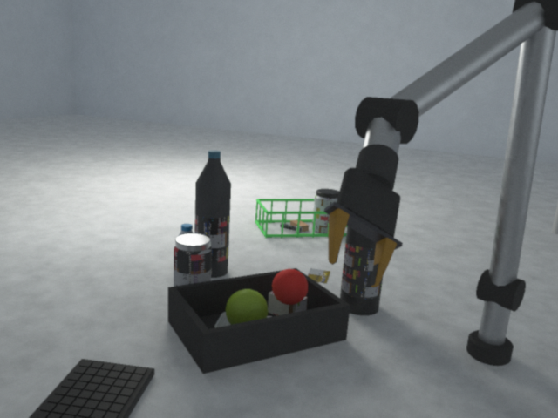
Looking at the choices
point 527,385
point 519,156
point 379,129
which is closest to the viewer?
point 379,129

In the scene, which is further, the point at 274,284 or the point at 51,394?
the point at 274,284

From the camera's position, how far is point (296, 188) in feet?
7.474

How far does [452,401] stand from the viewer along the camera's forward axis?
815mm

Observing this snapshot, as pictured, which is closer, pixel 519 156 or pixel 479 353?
pixel 519 156

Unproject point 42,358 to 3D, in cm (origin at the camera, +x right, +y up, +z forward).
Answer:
(-41.0, -25.9, 83.9)

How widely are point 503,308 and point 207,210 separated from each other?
659 millimetres

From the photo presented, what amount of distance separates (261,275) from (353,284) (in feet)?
0.649

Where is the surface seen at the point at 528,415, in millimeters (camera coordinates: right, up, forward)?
(390, -324, 794)

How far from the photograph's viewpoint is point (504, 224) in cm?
86.8

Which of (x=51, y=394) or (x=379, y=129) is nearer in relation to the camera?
(x=379, y=129)

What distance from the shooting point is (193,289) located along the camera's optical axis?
39.13 inches

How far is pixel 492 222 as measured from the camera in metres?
1.914

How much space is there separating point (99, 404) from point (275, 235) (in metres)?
0.906

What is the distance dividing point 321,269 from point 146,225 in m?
0.620

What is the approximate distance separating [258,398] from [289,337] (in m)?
0.148

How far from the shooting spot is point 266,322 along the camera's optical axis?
0.870 meters

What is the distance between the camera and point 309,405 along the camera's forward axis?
775 mm

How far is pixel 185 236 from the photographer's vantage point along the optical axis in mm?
1052

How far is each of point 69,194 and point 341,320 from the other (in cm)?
137.6

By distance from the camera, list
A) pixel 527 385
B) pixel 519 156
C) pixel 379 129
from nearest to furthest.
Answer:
pixel 379 129, pixel 519 156, pixel 527 385

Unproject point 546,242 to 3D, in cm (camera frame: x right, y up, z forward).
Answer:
(89.5, -11.2, 170.6)

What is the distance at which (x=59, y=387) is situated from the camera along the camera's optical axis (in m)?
0.740
